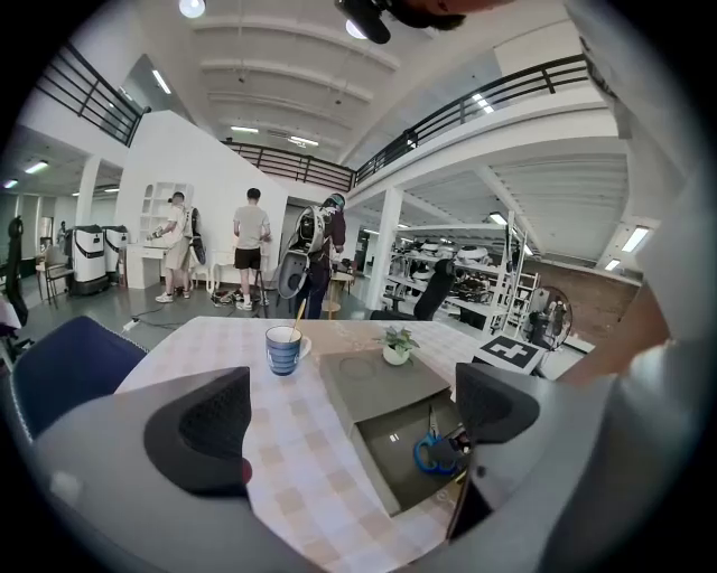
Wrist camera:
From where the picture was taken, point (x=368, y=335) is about 0.62 m away.
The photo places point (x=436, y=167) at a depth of 1.89 m.
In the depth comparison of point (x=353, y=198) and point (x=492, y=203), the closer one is point (x=492, y=203).
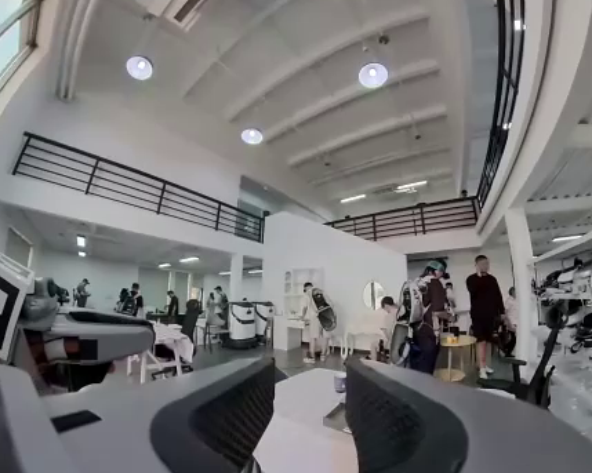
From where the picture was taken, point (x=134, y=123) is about 4.03 m away.
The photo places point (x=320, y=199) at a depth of 9.23 m.
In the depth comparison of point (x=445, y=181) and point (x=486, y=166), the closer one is point (x=486, y=166).
